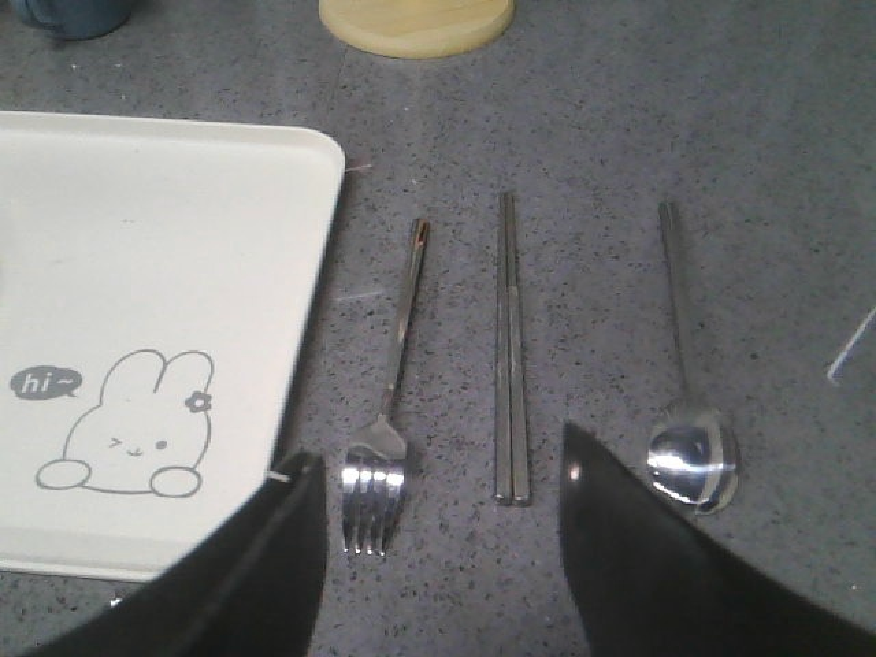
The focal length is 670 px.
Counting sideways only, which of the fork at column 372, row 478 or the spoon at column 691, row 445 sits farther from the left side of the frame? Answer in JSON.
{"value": "the spoon"}

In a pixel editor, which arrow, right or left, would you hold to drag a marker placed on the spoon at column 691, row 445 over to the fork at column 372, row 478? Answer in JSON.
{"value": "left"}

